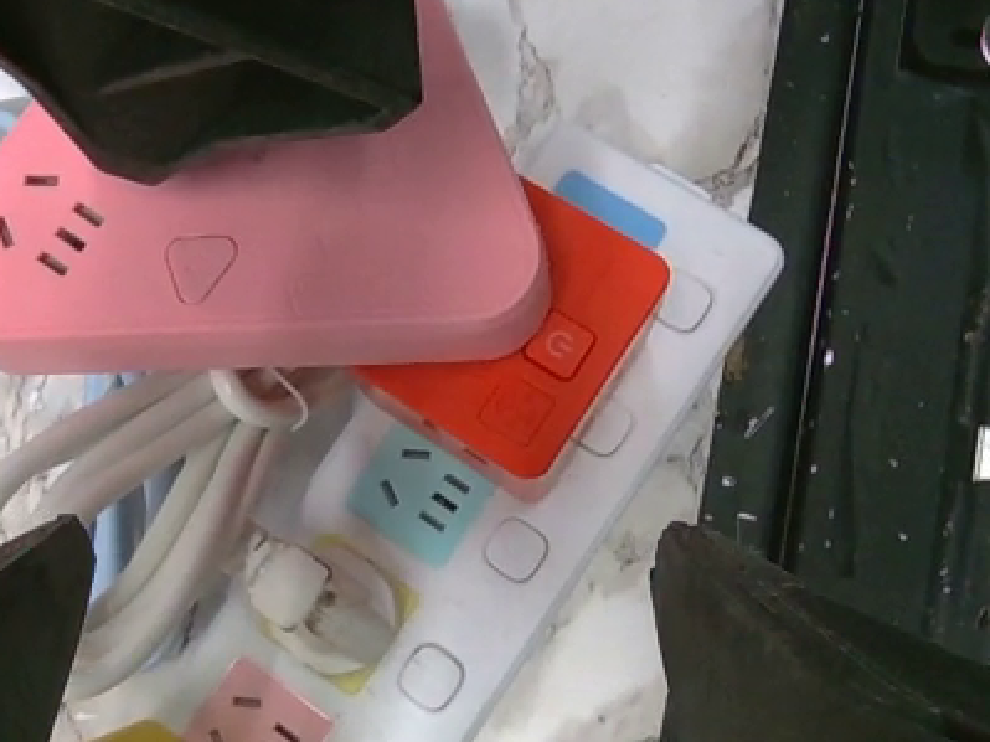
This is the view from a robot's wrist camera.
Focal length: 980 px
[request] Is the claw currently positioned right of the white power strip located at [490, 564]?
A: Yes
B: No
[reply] B: No
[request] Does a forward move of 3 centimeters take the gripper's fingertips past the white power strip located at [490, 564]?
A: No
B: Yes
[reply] A: No
